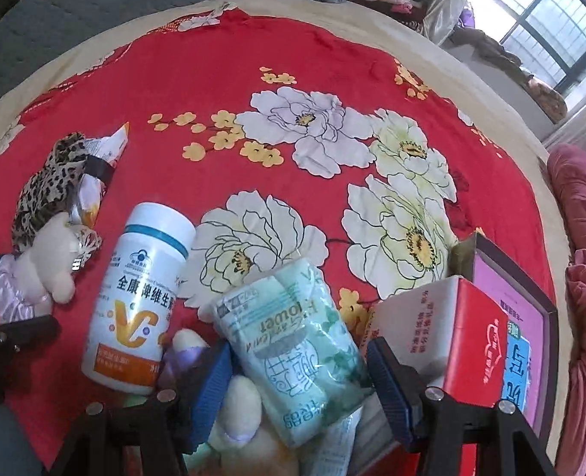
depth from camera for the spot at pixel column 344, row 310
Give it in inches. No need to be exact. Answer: Roughly 7 inches
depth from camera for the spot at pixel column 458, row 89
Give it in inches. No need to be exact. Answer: Roughly 25 inches
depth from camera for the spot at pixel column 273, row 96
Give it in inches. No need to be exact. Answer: Roughly 12 inches
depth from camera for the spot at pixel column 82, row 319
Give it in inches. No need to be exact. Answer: Roughly 5 inches
